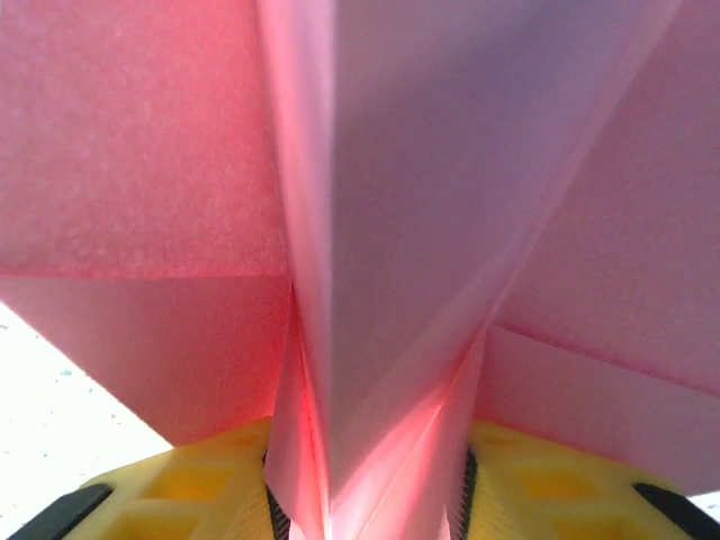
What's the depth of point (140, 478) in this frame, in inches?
Around 2.6 in
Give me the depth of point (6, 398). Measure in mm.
Around 136 mm
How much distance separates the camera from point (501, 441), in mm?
Around 76 mm
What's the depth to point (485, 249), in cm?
Around 7.6 cm
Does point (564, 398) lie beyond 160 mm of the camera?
No
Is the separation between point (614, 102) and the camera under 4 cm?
No
